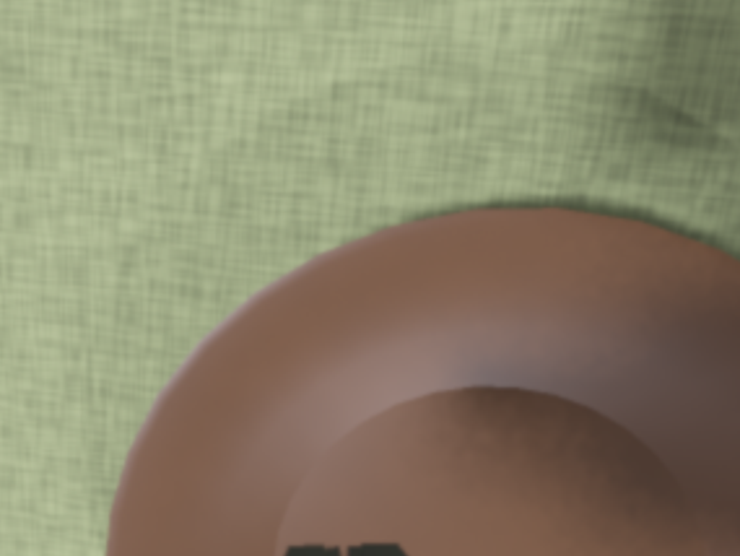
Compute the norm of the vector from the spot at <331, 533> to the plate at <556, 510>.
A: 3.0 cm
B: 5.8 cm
B
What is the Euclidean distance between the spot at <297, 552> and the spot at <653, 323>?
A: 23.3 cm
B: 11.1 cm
B
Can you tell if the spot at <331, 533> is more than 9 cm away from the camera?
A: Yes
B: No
A
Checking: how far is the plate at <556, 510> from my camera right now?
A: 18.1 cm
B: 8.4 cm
A
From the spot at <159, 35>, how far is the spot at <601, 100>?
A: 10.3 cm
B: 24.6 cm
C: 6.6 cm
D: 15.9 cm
A
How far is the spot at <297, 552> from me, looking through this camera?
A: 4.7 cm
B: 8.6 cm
B
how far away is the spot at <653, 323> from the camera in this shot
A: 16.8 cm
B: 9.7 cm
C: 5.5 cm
A
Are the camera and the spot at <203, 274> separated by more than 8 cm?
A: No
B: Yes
B
